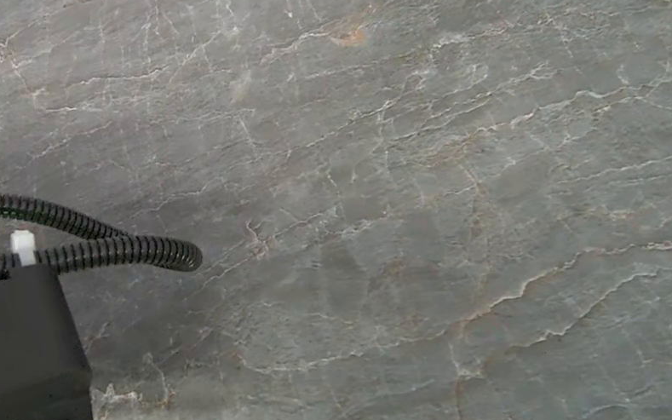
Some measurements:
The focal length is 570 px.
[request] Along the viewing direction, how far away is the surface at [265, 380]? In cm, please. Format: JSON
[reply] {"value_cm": 29.4}
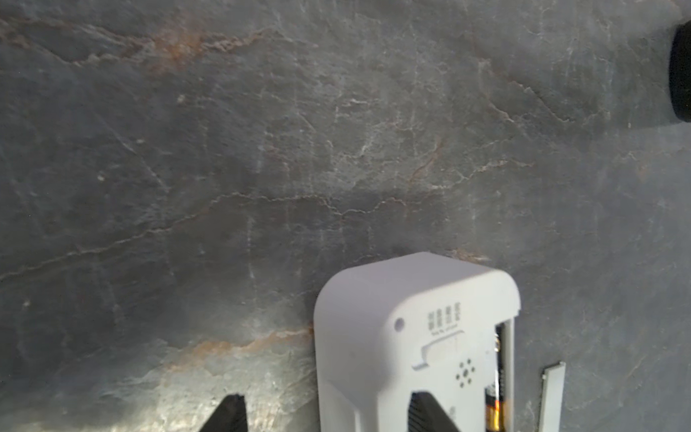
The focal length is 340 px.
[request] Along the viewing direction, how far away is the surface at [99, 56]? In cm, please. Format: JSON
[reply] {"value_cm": 9.7}
